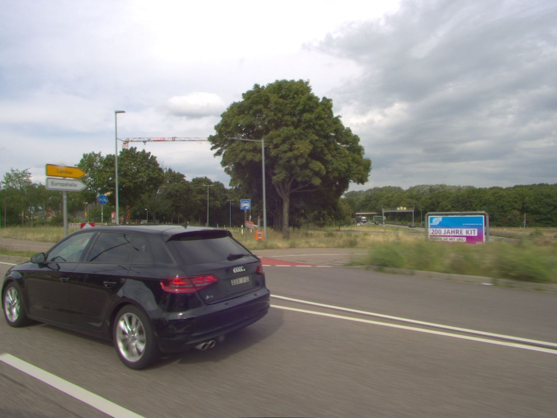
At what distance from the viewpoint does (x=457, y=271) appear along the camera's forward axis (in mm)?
9163

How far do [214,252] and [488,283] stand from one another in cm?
748

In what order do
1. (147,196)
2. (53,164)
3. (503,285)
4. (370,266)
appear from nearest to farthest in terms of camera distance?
(503,285) → (370,266) → (53,164) → (147,196)

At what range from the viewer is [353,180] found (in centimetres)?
2738

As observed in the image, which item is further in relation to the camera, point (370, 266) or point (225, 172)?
point (225, 172)

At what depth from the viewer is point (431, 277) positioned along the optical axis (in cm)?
927

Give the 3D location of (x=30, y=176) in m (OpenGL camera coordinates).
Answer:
(-39.39, 4.95, -53.62)

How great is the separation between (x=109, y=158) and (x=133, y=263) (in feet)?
191

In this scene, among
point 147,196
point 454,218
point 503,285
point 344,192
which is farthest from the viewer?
point 147,196

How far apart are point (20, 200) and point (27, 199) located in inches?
36.2

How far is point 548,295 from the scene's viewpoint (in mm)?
7154

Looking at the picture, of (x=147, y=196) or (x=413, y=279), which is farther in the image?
(x=147, y=196)

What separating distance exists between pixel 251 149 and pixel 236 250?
21111mm

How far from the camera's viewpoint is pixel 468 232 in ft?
167

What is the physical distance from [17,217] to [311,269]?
59.8 m

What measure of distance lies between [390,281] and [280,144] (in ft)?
67.4

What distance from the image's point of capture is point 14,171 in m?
53.2

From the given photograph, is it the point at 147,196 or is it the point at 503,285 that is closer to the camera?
the point at 503,285

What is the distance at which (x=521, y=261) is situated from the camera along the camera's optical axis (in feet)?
25.5

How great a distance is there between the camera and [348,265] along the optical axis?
11.6 meters

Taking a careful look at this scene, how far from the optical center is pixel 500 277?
8241 millimetres

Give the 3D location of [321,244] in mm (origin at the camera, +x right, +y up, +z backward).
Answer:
(2348, -1852, -18736)

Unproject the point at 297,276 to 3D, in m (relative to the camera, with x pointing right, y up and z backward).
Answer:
(0.51, -1.76, -9.27)
